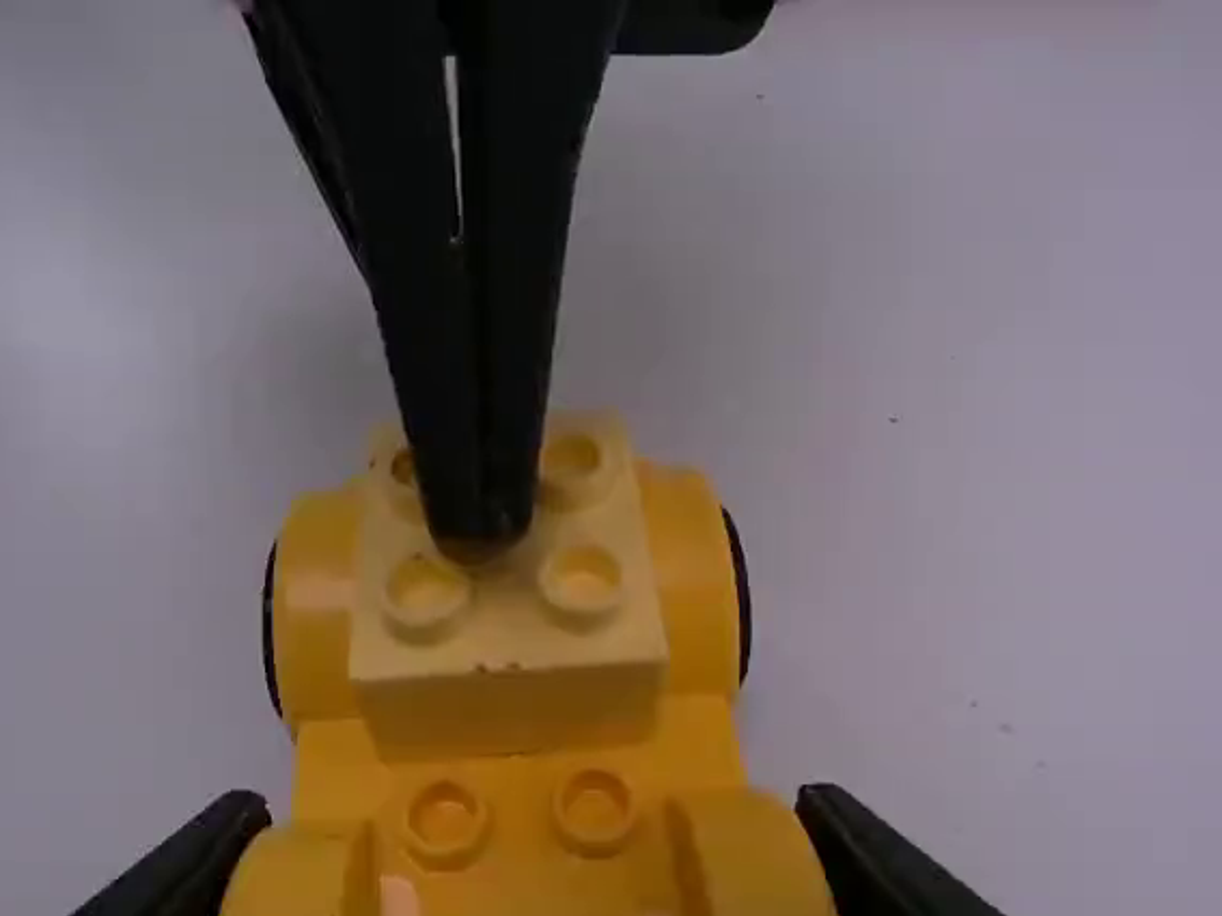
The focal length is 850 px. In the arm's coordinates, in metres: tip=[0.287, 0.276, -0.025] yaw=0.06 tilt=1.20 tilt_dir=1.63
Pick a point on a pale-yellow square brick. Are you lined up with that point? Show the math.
Pale-yellow square brick: pixel (507, 651)
Where the gripper would land if lowered vertically: (541, 837)
Offset right in the picture ≈ -0.003 m
Offset up in the picture ≈ 0.011 m
Picture right, in the arm's axes = (cos(yaw), sin(yaw)) = (cos(0.06), sin(0.06)) = (0.998, 0.060)
Picture up, in the arm's axes = (-sin(yaw), cos(yaw)) = (-0.060, 0.998)
Move = offset right × picture right + offset up × picture up = -0.003 × (0.998, 0.060) + 0.011 × (-0.060, 0.998) = (-0.004, 0.011) m
New position = tip + move = (0.287, 0.276) + (-0.004, 0.011) = (0.283, 0.287) m
Distance to move = √((-0.004)² + 0.011²) = 0.012 m
Lined up (within 0.02 m)? 0.012 < 0.02, so yes
